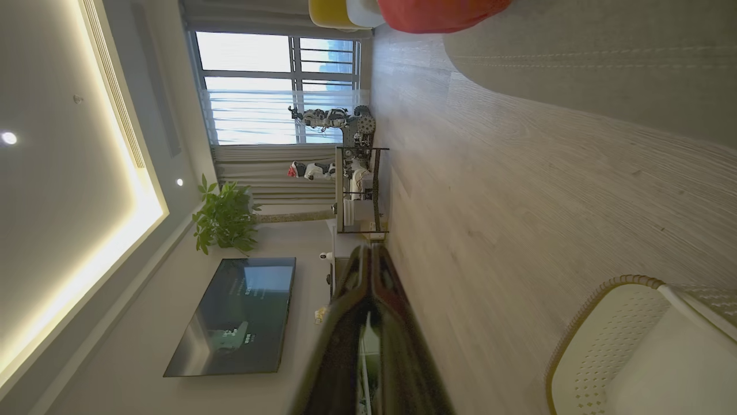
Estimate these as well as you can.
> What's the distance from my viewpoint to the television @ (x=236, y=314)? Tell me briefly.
Around 8.0 feet.
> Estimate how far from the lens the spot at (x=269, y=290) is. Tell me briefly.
About 8.6 feet.
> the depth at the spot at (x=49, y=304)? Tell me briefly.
Maybe 7.1 feet.
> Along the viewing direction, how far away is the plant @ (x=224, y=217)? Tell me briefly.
Somewhere near 11.2 feet.
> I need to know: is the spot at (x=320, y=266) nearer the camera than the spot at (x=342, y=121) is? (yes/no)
yes
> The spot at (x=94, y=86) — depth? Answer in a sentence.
It's 8.5 feet away.
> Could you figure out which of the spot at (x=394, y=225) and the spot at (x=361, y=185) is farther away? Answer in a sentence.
It would be the spot at (x=361, y=185).
